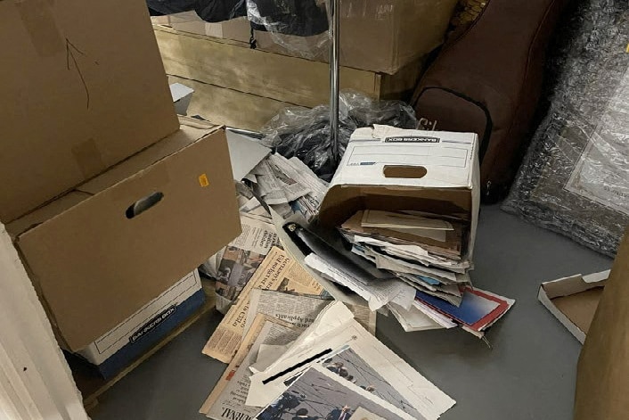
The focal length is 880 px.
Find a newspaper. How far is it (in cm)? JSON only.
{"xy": [299, 308], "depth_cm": 191.5}
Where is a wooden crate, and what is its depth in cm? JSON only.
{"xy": [261, 78], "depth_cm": 239.4}
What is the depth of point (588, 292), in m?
1.943
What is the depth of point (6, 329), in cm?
138.7
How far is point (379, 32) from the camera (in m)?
2.122
